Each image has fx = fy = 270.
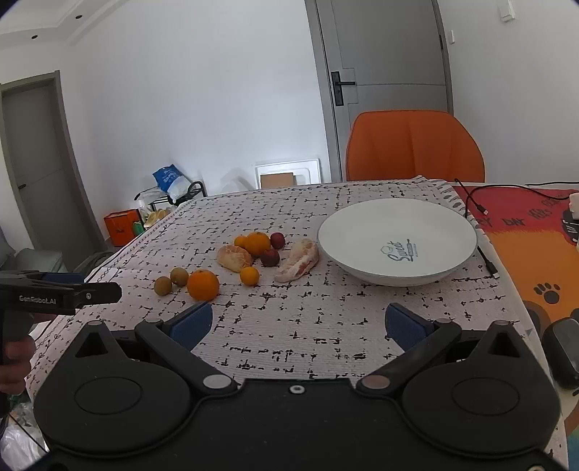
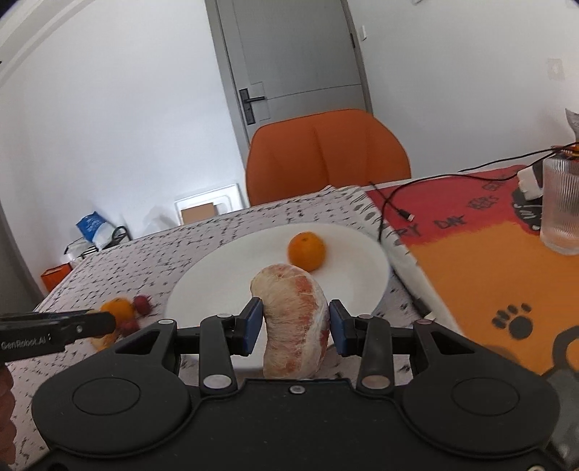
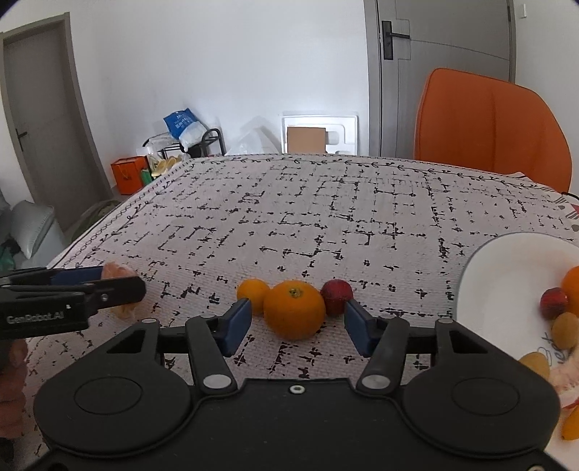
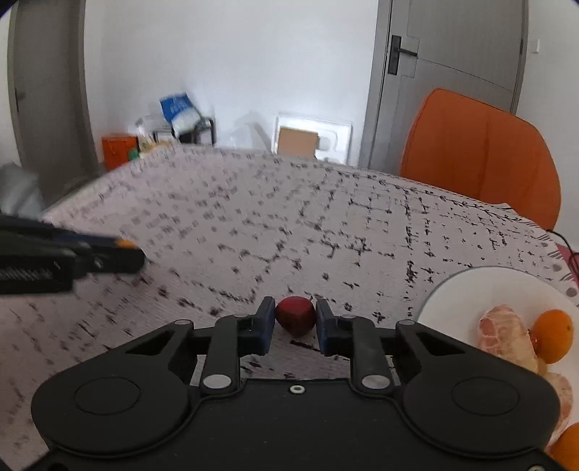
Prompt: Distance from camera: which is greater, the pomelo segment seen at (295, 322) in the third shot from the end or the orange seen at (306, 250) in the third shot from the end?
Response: orange

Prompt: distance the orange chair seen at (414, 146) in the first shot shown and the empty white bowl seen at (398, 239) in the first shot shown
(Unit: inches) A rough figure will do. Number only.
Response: 23

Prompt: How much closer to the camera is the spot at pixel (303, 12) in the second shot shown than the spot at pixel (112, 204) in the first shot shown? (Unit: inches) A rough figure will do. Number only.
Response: 42

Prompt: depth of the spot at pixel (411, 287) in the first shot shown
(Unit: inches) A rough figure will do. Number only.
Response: 11

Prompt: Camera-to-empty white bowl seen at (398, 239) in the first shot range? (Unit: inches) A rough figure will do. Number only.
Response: 14

